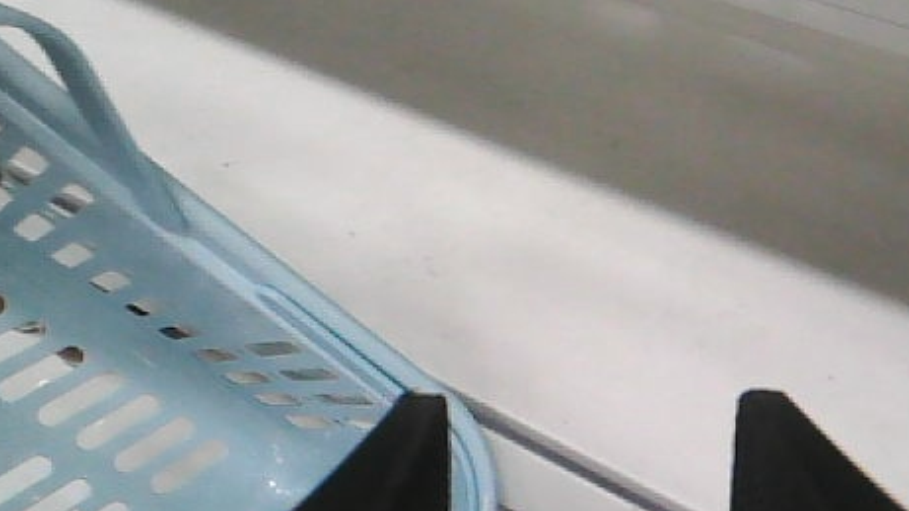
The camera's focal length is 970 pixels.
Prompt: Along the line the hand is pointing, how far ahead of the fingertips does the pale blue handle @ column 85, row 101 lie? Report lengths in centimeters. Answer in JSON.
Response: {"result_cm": 14.4}

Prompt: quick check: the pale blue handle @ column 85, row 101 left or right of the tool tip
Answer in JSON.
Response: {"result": "left"}

